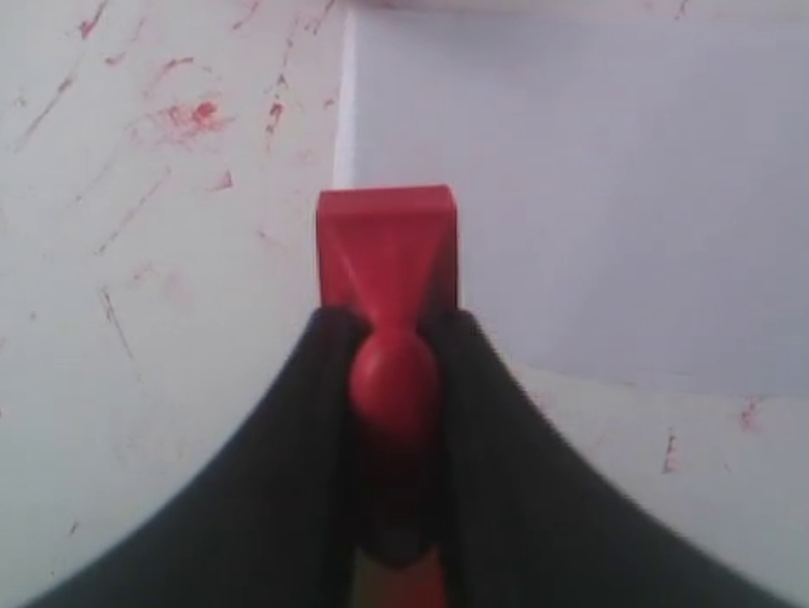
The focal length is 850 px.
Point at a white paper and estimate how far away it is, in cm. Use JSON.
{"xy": [655, 179], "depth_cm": 25.1}
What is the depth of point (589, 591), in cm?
6.1
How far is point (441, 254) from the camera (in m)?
0.12
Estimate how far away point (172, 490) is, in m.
0.27
